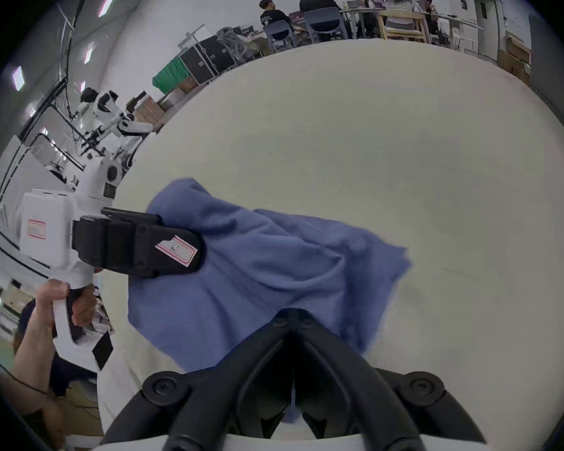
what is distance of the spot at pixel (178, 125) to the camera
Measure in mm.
698 mm
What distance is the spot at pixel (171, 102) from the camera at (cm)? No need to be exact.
500 cm
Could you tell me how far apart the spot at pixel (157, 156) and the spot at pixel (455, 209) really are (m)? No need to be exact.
0.86 m
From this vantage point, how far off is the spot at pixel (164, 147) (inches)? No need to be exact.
24 in
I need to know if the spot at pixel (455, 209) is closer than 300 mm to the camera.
yes
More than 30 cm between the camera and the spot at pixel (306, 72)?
yes
